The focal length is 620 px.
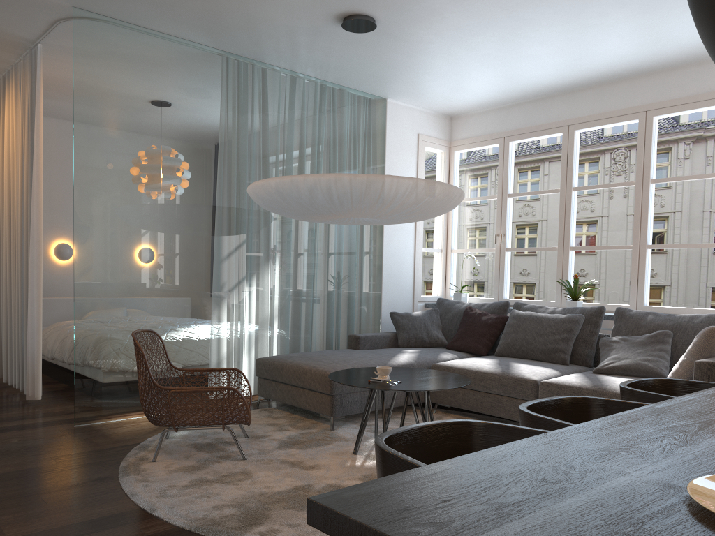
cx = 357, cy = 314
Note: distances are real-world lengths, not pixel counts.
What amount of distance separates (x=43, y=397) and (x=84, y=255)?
5.40 ft

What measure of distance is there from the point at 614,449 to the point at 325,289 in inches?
169

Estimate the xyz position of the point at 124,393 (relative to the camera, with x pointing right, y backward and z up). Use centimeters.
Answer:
(-167, -442, -56)

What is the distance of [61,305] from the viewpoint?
6.81m

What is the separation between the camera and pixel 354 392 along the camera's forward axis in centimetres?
435

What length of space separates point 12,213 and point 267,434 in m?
3.06

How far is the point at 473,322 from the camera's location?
5.40m

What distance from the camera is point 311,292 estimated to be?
5481mm

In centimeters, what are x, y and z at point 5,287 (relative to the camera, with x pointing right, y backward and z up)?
(-310, -545, 24)

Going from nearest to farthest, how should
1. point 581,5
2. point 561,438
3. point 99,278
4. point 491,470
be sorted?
point 491,470 < point 561,438 < point 581,5 < point 99,278

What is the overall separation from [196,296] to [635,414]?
3.61 metres

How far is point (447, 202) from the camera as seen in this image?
3.90m

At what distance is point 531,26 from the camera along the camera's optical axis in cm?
418

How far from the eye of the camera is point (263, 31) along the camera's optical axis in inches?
172

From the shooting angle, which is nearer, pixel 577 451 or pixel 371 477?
pixel 577 451

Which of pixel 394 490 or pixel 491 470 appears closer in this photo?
pixel 394 490

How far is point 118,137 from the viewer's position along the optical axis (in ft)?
14.0

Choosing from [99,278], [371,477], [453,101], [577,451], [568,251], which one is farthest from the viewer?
[453,101]

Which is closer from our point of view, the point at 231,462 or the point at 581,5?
the point at 231,462

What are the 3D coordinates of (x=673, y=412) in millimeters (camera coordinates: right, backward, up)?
(939, -1835, -293)

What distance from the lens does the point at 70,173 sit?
7172 mm

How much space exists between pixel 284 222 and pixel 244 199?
16.7 inches

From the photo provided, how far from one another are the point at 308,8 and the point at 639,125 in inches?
114
